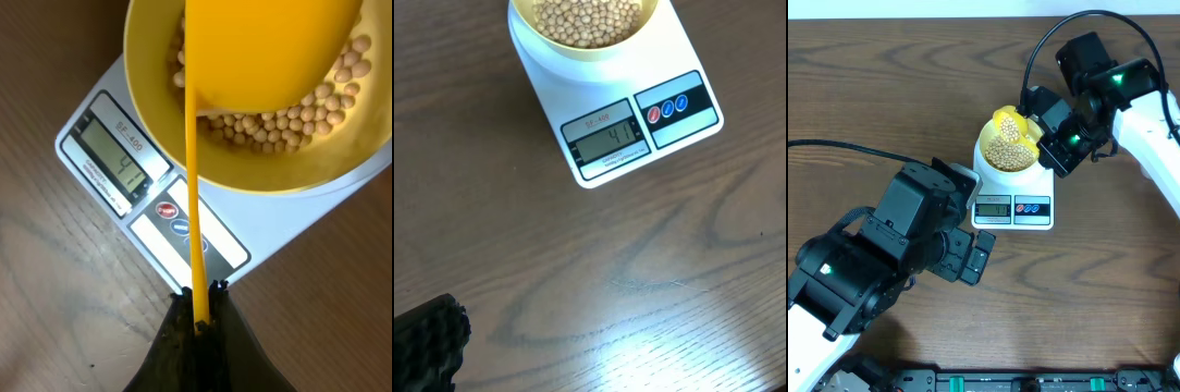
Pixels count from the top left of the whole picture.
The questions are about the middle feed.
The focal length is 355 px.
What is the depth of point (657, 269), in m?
0.332
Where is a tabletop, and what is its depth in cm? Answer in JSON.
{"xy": [724, 251], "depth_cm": 34.0}
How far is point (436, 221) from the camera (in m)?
0.316
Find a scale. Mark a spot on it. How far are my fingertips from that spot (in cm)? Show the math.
Where the fingertips would meet: pixel (635, 321), depth ≈ 9.5 cm
Scale: pixel (549, 98), depth ≈ 31.4 cm
Forward = object depth - fingertip depth = 31.4 - 9.5 = 21.9 cm
Right of the fingertips ≈ -7.9 cm
Down from the fingertips ≈ -12.1 cm
Straight-line distance = sqrt(forward^2 + right^2 + down^2) = sqrt(21.9^2 + (-7.9)^2 + (-12.1)^2) = 26.2 cm
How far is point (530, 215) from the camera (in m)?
0.325
